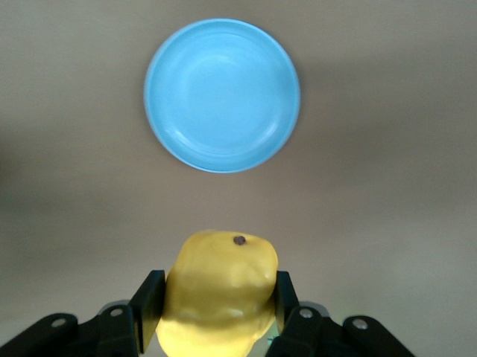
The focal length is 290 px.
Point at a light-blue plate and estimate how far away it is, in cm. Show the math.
Pixel: (222, 85)
Opposite edges: (144, 95), (299, 95)
Span in pixels = 299 − 144 = 155 px
Real span ≈ 20.0 cm
Depth = focal length × real span / span in pixels = 290 × 20.0 / 155 = 37.4 cm
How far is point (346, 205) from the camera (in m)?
0.482
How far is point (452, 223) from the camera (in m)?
0.513
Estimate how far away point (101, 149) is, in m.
0.413
